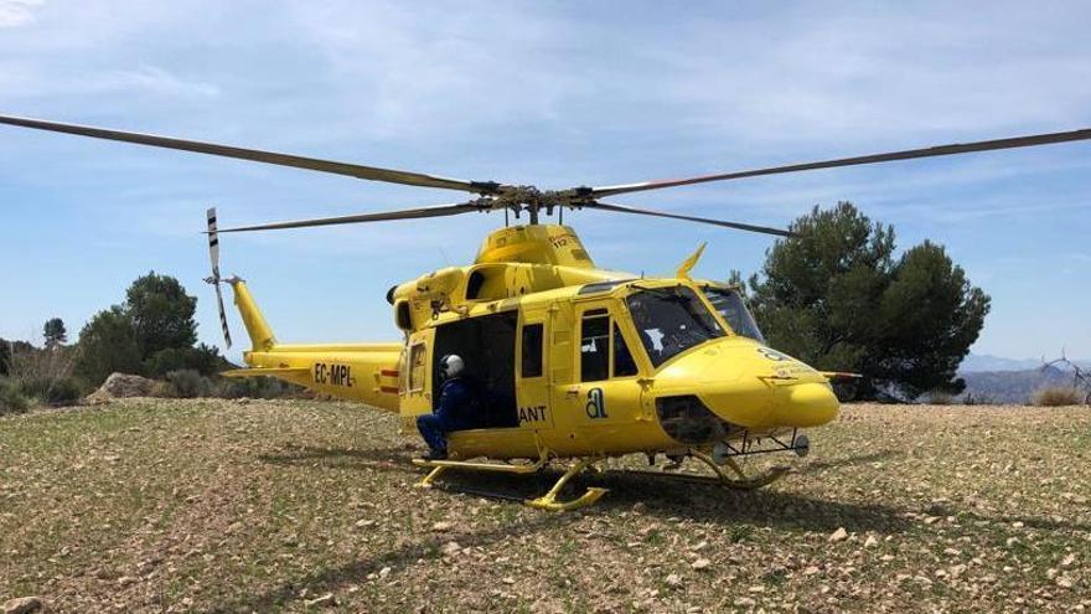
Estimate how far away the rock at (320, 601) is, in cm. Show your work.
Edges: (304, 603), (336, 599)
Actual size ≈ 23.5 cm
Size in pixels = sqrt((336 - 304)^2 + (603 - 599)^2) = 32 px
Focal length ≈ 910 px
Distance from the camera = focal length * actual size / size in pixels = 910 * 23.5 / 32 = 668.3 cm
